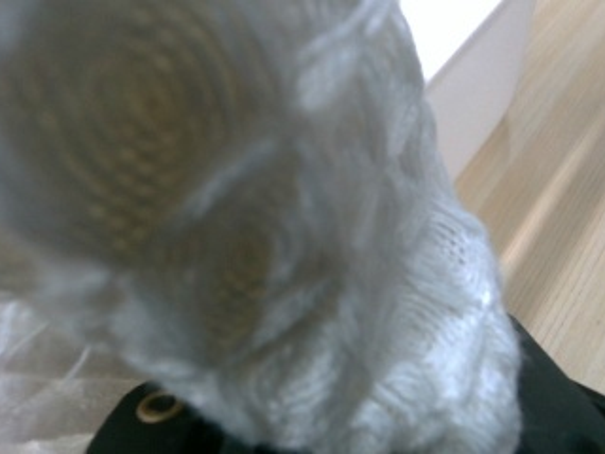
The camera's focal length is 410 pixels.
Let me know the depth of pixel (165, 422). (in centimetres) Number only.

6.2

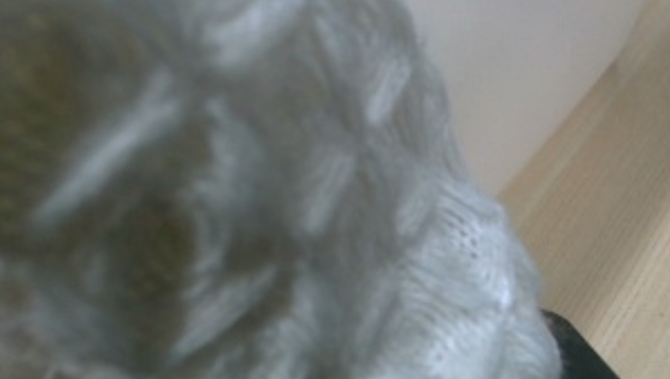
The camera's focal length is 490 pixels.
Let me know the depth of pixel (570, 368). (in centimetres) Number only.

6.7

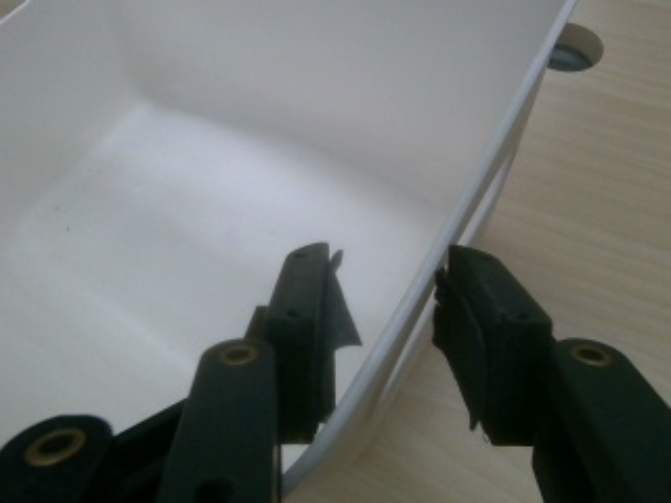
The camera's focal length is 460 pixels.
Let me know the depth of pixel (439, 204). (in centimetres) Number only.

25.0

